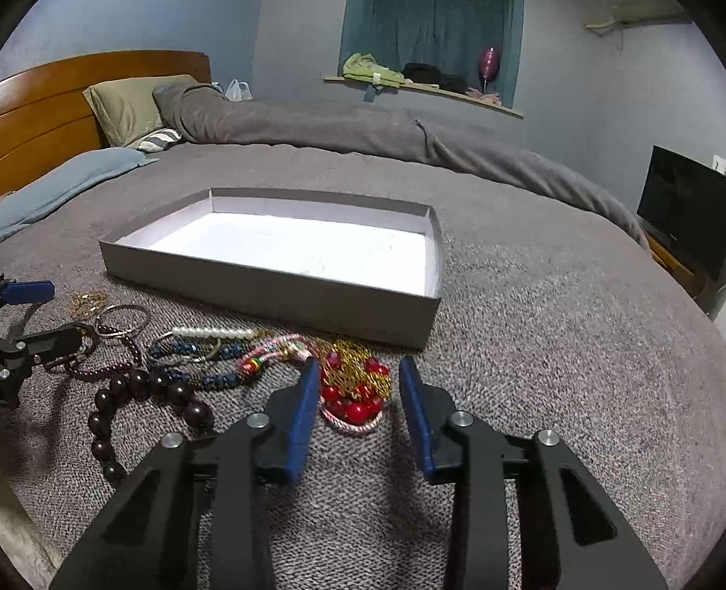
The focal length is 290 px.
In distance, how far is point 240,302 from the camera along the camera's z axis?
0.566 feet

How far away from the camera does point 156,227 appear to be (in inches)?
10.18

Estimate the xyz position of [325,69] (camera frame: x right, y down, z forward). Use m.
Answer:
(-0.285, -1.804, 1.794)

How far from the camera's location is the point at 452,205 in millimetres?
443

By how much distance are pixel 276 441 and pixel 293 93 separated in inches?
101.92

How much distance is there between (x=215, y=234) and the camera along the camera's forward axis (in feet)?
0.94

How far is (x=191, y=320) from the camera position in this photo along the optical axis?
0.17 meters

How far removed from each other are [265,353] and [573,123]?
2.76 meters

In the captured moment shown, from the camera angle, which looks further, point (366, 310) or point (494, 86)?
point (494, 86)

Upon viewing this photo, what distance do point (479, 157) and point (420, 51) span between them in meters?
2.37

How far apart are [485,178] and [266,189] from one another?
605 millimetres

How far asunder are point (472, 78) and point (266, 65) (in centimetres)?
189.2

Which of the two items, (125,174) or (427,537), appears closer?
(427,537)

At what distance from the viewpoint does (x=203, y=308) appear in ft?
0.59

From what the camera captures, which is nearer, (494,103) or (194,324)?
(194,324)

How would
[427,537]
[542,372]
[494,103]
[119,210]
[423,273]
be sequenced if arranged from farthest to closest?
[494,103] → [119,210] → [423,273] → [542,372] → [427,537]

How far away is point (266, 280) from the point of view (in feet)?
0.52

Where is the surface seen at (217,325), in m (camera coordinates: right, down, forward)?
(-0.092, 0.020, 0.168)

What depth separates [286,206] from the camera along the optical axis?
33.1 cm

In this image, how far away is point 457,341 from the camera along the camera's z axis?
0.17m

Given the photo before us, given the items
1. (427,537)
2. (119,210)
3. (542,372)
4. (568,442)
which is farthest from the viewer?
(119,210)

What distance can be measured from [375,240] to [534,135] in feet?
7.88

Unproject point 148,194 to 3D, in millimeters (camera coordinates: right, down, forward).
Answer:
(-404, -191, 413)
